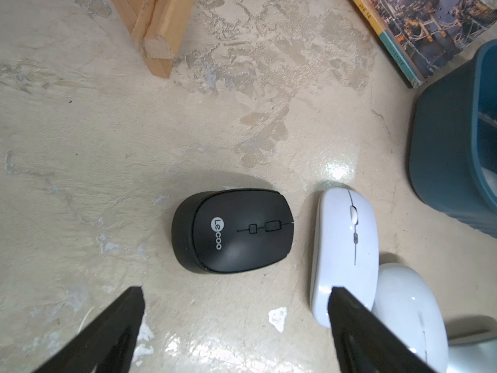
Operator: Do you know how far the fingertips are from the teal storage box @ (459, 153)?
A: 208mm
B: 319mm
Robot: A
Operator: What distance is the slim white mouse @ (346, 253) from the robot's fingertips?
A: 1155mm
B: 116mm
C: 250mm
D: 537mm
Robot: B
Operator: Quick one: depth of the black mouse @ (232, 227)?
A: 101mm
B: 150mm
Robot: B
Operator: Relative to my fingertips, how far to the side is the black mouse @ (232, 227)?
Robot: left by 4mm
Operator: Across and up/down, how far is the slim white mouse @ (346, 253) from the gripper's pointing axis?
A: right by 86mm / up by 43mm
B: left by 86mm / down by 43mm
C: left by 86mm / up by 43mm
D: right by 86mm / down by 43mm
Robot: D
